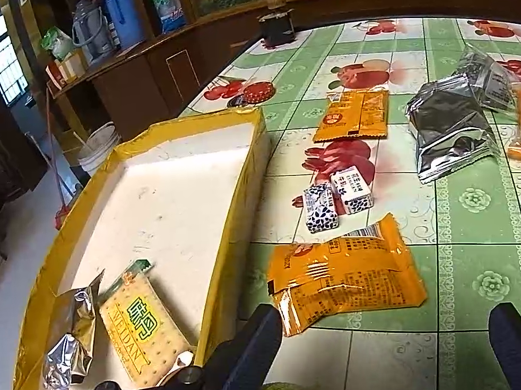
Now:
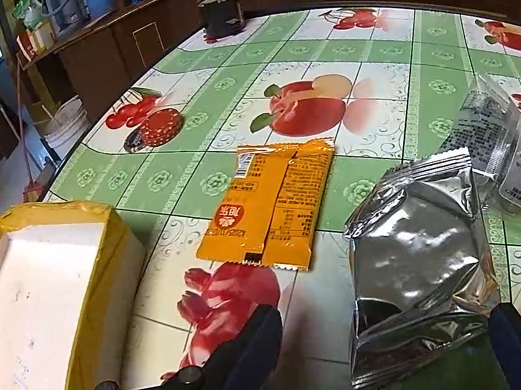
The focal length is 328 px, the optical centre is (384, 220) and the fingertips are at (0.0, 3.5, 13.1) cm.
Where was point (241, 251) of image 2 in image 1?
[345, 131]
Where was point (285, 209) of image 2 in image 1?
[367, 112]
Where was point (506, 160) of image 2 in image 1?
[487, 78]
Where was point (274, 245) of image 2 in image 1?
[364, 127]
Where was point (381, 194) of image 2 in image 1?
[422, 94]
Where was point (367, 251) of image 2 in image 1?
[420, 113]
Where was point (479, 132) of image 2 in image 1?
[470, 67]
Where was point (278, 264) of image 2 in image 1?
[368, 135]
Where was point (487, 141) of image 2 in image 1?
[475, 70]
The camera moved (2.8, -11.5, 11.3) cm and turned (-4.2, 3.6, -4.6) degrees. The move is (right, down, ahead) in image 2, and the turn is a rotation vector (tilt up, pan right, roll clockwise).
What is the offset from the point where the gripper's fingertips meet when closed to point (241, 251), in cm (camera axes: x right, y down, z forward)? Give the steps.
Same point in image 1: (345, 131)
Lens distortion: large, but it mostly cancels out here
Corrected for the turn = (345, 131) rotated by (4.2, -3.6, 4.6) degrees = (331, 100)
Parallax in y = 100 − 251 = -151 px
Pixels from centre = 100 − 220 = -120 px
Depth = (focal length × move down − pixels from centre × move ahead) / parallax = (328 × (-11.5) − (-120) × 11.3) / (-151) = (-3772 − (-1356)) / (-151) = -2416 / (-151) = 16.0 cm
Right of the camera ≈ -7.5 cm
Down from the camera ≈ 1.7 cm
Offset = (right, down, depth) − fingertips = (-7.5, 1.7, 16.0) − (0.0, 3.5, 13.1) = (-7.5, -1.8, 2.9) cm
Between the fingers? no
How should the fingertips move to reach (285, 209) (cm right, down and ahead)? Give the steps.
Same point in image 1: (367, 112)
Lens distortion: small
Corrected for the turn = (367, 112) rotated by (4.2, -3.6, 4.6) degrees = (356, 82)
Parallax in y = 82 − 209 = -127 px
Pixels from centre = 82 − 220 = -138 px
Depth = (focal length × move down − pixels from centre × move ahead) / parallax = (328 × (-11.5) − (-138) × 11.3) / (-127) = (-3772 − (-1559.4)) / (-127) = -2212.6 / (-127) = 17.4 cm
Right of the camera = (x − centre x) × depth / focal length = (285 − 384) × 17.4 / 328 = -5.3 cm
Down from the camera = (y − centre y) × depth / focal length = (209 − 220) × 17.4 / 328 = -0.6 cm
Offset = (right, down, depth) − fingertips = (-5.3, -0.6, 17.4) − (0.0, 3.5, 13.1) = (-5.3, -4.1, 4.3) cm
Between the fingers? no
